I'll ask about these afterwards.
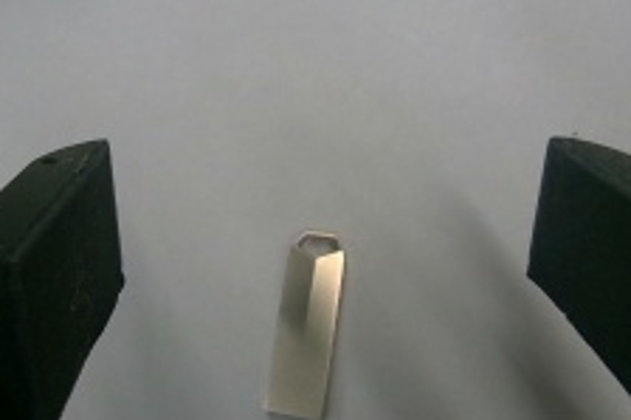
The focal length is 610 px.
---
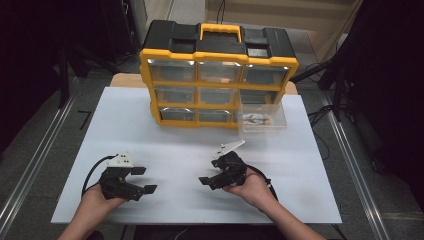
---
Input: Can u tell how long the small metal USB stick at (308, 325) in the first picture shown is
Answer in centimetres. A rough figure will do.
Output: 4
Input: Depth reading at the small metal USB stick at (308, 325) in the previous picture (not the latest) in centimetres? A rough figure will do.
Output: 13
